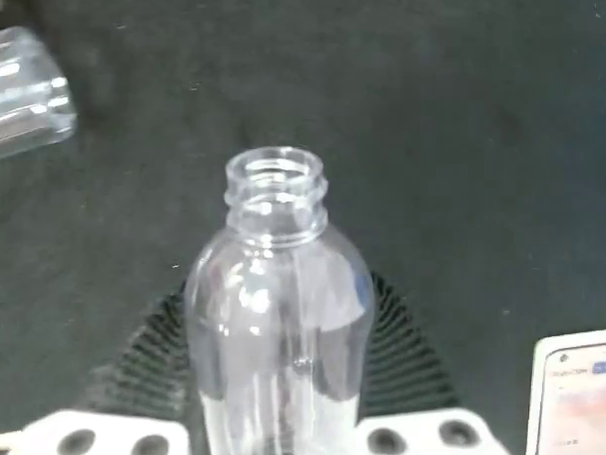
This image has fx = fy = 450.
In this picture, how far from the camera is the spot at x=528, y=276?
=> 265 mm
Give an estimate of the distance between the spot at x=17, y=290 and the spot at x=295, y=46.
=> 169 mm
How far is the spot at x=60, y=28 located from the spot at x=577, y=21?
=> 252 mm
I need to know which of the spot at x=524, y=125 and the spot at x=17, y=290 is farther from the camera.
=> the spot at x=524, y=125
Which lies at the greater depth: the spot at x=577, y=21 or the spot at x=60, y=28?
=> the spot at x=577, y=21
